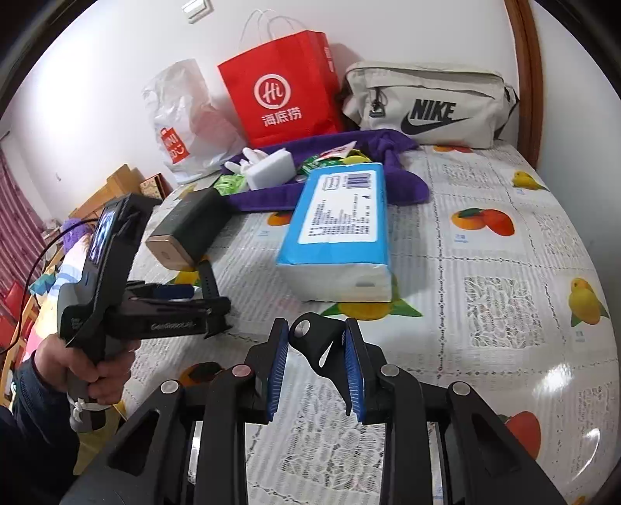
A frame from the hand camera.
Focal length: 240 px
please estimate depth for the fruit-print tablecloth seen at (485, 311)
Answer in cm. 16.6
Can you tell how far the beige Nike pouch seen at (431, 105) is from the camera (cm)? 33.3
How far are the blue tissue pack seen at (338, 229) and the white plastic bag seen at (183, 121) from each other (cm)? 50.2
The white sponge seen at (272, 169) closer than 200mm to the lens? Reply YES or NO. NO
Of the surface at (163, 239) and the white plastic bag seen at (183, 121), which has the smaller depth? surface at (163, 239)
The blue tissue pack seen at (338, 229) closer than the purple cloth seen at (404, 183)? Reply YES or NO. YES
